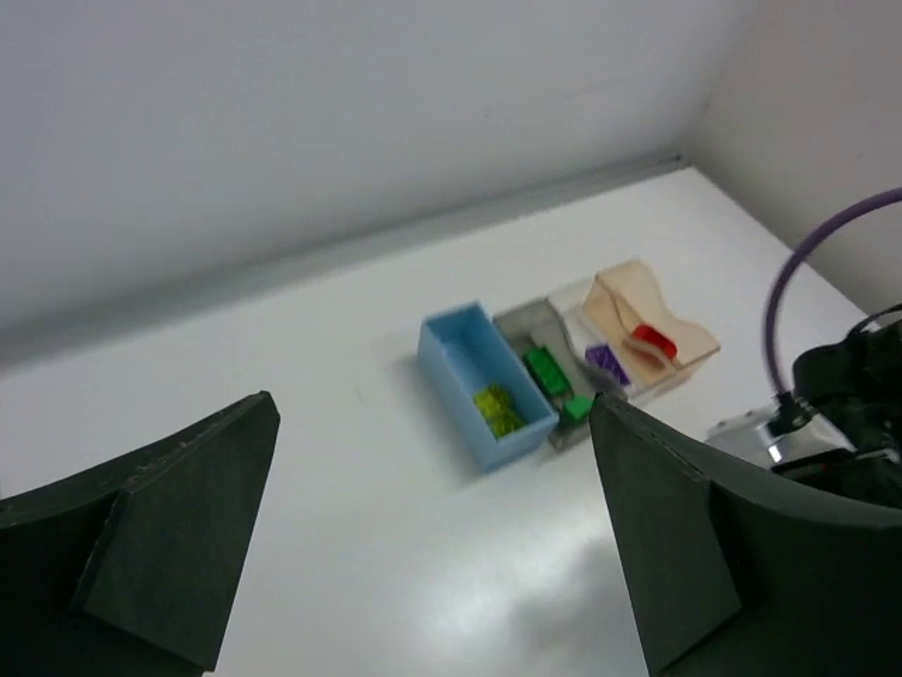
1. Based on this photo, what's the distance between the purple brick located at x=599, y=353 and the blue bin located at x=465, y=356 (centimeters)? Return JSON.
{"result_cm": 17}
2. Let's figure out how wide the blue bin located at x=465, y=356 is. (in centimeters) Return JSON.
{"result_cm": 9}
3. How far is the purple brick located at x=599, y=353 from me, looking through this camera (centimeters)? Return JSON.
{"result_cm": 68}
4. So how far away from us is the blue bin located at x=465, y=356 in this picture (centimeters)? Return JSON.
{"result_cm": 67}
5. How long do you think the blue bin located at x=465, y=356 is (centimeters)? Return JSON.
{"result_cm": 18}
